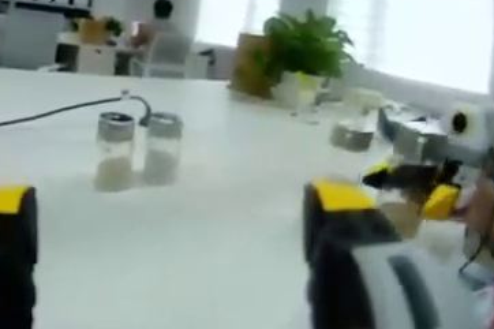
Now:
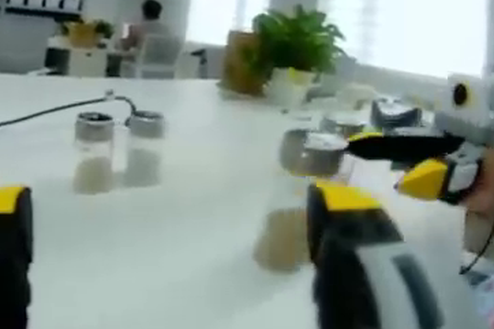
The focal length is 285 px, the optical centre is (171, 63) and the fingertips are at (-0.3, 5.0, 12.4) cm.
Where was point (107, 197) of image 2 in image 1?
[125, 196]
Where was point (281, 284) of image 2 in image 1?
[287, 288]
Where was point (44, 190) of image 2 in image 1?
[59, 188]
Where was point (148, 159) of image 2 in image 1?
[165, 159]
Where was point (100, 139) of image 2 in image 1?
[122, 140]
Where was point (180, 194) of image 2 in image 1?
[194, 196]
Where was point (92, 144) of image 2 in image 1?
[114, 144]
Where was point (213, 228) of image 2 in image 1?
[226, 231]
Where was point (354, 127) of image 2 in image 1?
[362, 134]
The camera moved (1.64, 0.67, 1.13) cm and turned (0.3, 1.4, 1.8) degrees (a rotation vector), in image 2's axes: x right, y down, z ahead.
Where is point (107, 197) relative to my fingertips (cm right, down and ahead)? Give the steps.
Match in image 1: (125, 196)
Lens distortion: too large to triangulate
Estimated depth ≈ 30.0 cm
Right of the camera ≈ -7.5 cm
Down from the camera ≈ 15.6 cm
Offset = (right, down, depth) - fingertips = (-7.5, 15.6, 30.0) - (-0.3, 5.0, 12.4) = (-7.2, 10.6, 17.6) cm
Is that point where the fingertips would close? no
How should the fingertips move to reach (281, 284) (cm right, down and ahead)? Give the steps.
Match in image 1: (287, 288)
Lens distortion: too large to triangulate
Estimated depth ≈ 17.0 cm
Right of the camera ≈ 9.2 cm
Down from the camera ≈ 18.4 cm
Offset = (right, down, depth) - fingertips = (9.2, 18.4, 17.0) - (-0.3, 5.0, 12.4) = (9.5, 13.4, 4.6) cm
Is that point where the fingertips would close? no
